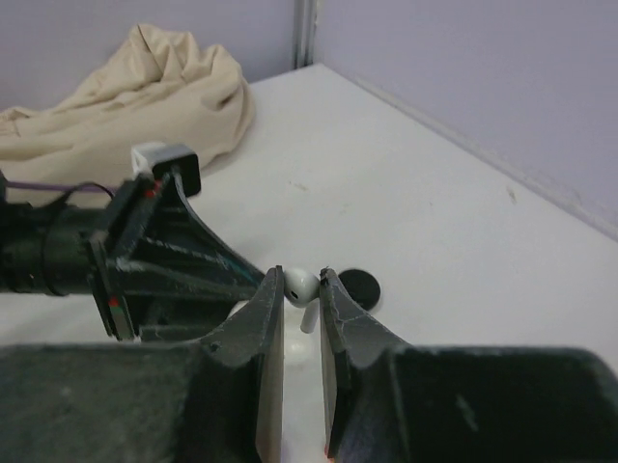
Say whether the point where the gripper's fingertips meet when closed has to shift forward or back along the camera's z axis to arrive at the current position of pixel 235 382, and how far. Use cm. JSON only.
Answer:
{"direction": "back", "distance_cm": 10.3}

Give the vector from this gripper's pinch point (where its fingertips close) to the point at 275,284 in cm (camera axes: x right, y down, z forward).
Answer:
(-0.9, 0.0, -2.9)

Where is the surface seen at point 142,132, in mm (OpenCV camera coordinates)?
(-188, -113, 424)

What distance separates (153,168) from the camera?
27.5 centimetres

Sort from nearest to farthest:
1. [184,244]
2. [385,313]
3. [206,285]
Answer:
[206,285], [184,244], [385,313]

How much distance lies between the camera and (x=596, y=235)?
48.3cm

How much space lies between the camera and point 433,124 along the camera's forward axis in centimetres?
61.8

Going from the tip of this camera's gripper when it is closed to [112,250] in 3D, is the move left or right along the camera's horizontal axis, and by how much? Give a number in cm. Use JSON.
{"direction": "left", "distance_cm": 10.0}

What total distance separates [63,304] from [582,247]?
0.589 m

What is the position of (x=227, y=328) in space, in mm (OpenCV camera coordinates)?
(-19, 22, 87)

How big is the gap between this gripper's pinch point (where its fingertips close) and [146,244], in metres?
0.103

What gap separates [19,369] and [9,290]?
0.802 feet

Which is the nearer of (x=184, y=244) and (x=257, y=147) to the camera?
(x=184, y=244)

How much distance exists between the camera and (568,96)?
45.7cm

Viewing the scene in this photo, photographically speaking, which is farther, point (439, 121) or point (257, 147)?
point (439, 121)

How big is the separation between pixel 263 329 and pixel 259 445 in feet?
0.079

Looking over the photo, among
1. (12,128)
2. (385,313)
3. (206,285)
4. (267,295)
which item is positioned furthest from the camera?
(12,128)

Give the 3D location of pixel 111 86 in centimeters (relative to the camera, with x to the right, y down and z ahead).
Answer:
(-27.0, -20.1, 51.1)

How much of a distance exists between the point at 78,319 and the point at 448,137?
559 millimetres

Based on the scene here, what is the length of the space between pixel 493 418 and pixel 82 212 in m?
0.251

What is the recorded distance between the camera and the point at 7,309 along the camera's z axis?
348mm

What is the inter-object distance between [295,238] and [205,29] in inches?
16.42

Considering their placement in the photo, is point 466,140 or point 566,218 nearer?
point 566,218

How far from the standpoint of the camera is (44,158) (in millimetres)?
398

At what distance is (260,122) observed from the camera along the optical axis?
58.8cm

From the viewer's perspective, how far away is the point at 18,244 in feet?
0.690

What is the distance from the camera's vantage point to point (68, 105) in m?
0.494
